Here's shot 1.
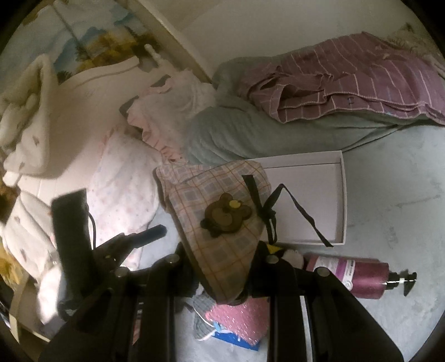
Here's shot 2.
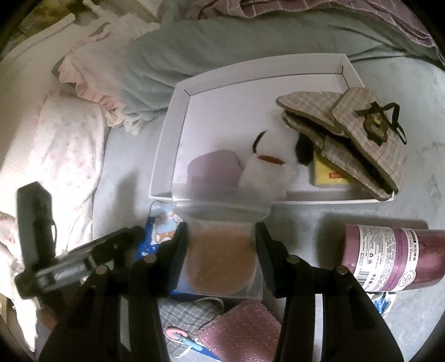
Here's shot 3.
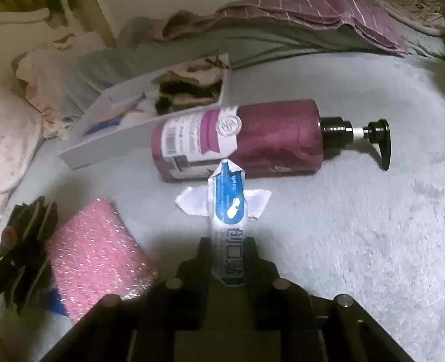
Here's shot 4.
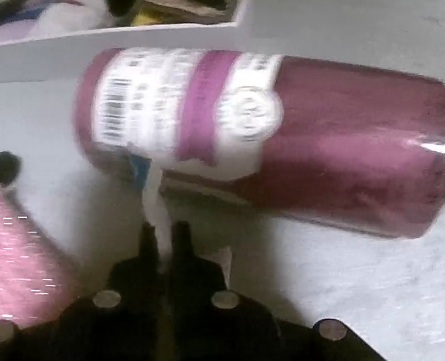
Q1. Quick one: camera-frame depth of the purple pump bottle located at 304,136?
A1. About 3.7 in.

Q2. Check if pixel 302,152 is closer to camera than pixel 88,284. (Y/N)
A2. Y.

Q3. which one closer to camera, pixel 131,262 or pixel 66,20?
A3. Pixel 131,262.

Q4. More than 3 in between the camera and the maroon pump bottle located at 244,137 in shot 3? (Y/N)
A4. Y.

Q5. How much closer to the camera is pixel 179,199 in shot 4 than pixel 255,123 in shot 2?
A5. 2.6 in.

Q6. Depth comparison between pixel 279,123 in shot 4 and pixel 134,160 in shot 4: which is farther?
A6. Pixel 134,160 in shot 4.

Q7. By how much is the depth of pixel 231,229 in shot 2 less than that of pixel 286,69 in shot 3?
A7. 8.4 in.

